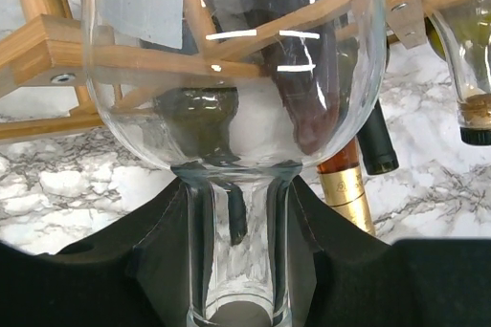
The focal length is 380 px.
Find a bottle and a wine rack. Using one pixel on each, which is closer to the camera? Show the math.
Bottle: pixel (339, 172), depth ~ 25.2 cm
Wine rack: pixel (39, 54), depth ~ 11.7 cm
Depths: 11.7 < 25.2
Closer: wine rack
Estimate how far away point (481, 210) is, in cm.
48.1
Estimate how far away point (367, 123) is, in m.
0.333
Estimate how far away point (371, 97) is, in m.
0.116
